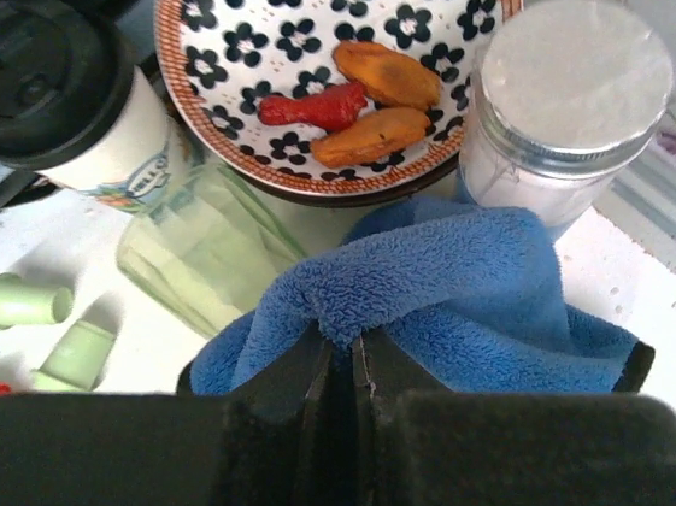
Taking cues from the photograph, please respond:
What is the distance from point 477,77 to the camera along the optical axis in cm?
15.0

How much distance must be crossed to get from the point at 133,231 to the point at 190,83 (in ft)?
0.31

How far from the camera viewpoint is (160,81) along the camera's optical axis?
304 mm

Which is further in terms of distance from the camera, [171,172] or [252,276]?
[171,172]

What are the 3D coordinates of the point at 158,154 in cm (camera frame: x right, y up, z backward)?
(-10.1, 5.5, -26.8)

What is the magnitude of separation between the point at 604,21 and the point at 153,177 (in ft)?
0.76

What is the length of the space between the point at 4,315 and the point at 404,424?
327 mm

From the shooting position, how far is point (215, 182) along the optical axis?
238mm

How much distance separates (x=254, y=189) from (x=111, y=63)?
3.95 inches

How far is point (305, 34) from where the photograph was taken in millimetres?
290

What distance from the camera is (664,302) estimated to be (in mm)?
255

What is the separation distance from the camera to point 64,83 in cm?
20.7

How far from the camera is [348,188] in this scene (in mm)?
256

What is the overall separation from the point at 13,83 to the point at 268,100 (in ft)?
0.40

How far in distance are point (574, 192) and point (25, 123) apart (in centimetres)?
22.2

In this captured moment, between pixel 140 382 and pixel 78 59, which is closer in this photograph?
pixel 78 59

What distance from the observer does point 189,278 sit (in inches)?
9.13

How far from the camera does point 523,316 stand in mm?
149

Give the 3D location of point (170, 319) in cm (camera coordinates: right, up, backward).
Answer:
(-10.5, -4.2, -29.8)

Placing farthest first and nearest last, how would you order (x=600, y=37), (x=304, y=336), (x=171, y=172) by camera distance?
(x=171, y=172) > (x=600, y=37) > (x=304, y=336)

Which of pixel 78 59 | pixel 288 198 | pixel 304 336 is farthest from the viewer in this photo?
pixel 288 198

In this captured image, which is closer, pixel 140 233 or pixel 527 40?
pixel 527 40

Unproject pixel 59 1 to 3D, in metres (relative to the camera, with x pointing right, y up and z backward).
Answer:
(-0.129, 0.116, -0.221)
